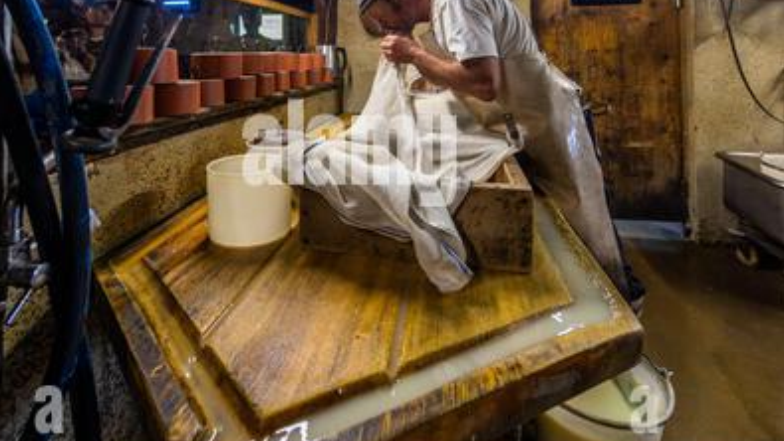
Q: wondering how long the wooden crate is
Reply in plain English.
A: Around 0.55 m, longest side.
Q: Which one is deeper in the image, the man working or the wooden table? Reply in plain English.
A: The man working, by depth.
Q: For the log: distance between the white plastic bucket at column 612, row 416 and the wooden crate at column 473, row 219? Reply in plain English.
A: It comes to 0.70 m.
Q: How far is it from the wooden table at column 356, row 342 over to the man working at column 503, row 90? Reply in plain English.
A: About 1.04 m apart.
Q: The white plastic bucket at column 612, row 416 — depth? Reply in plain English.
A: Approximately 1.44 m.
